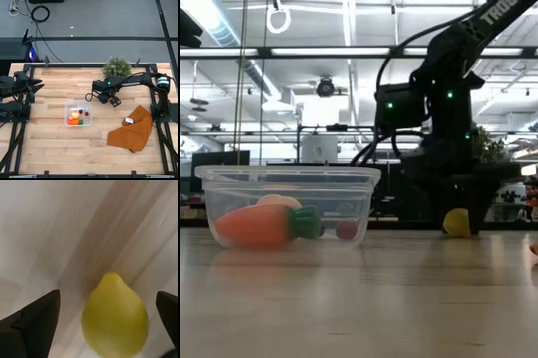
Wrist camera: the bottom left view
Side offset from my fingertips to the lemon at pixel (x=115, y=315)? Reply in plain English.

About 3 mm to the right.

